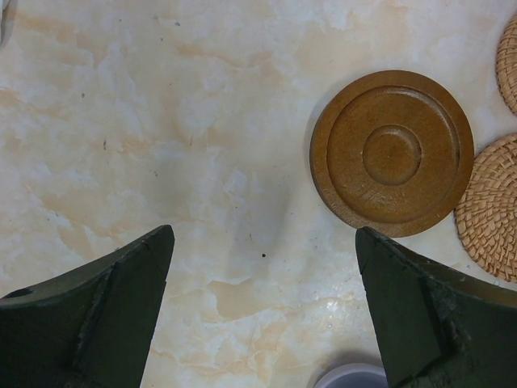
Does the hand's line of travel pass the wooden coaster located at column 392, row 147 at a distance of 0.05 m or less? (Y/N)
N.
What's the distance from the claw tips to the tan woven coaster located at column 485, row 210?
0.170 m.
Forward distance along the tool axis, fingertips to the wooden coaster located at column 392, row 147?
0.080 m.
